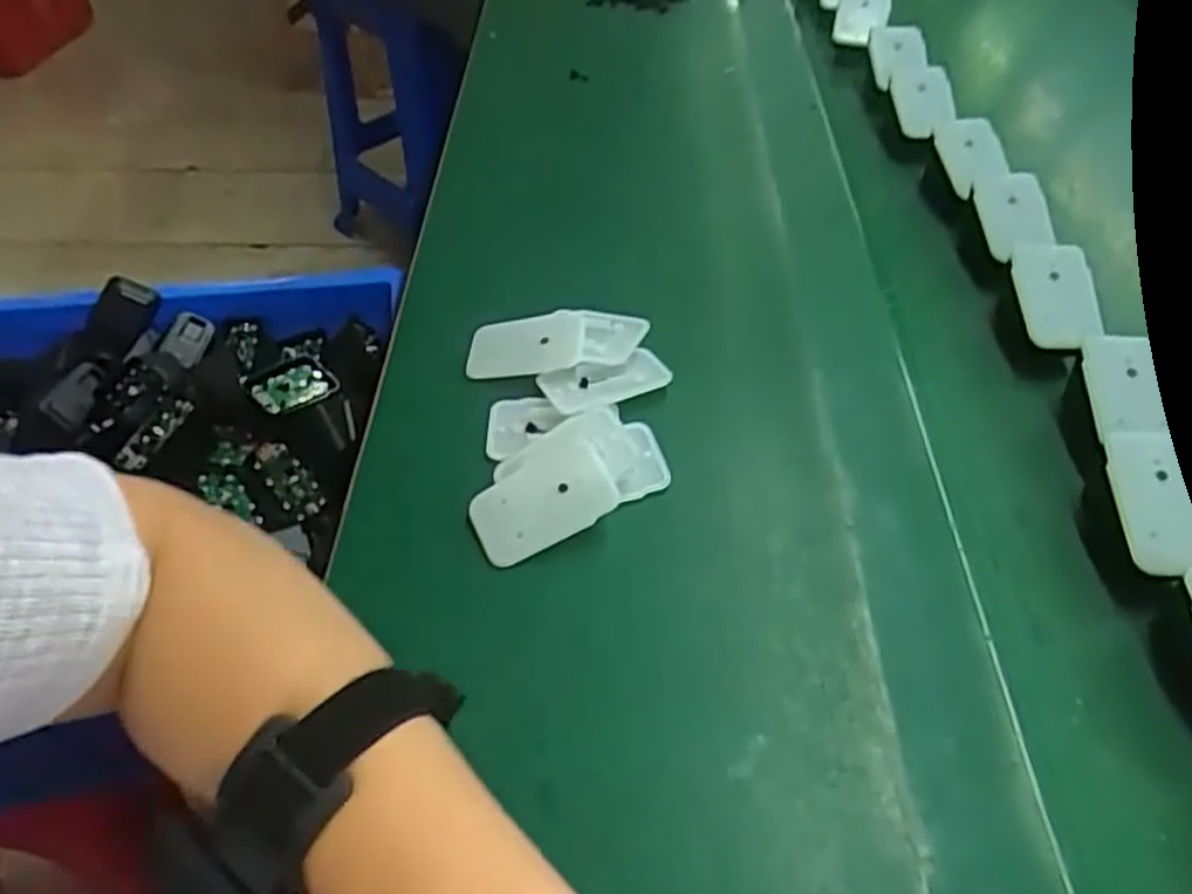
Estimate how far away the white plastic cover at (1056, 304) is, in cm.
47.3
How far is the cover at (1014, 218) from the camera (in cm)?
51.8
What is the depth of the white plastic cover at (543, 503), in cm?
41.7
